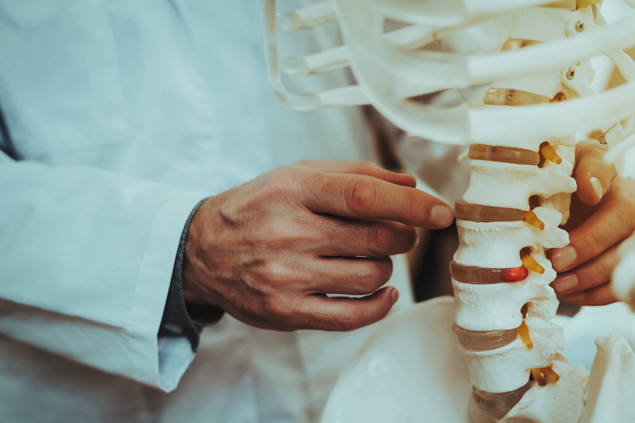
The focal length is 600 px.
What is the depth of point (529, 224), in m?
0.342
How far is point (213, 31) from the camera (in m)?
0.571
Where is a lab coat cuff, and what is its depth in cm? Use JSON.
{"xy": [156, 294], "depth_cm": 44.4}
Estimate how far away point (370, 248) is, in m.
0.399
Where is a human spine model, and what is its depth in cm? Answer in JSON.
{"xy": [513, 234], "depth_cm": 33.7}
